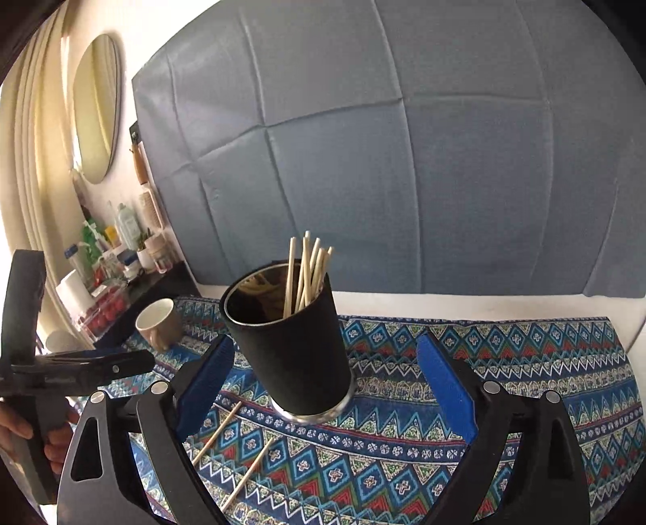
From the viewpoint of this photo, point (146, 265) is 23 in away.
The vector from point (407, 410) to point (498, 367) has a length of 5 in.
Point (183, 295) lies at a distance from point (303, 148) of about 19 in.
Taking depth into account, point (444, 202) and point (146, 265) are 29 in apart.
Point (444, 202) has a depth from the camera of 12 in.
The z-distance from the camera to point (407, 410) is 9 in.
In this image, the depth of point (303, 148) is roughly 13 in.
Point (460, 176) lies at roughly 11 in from the camera.
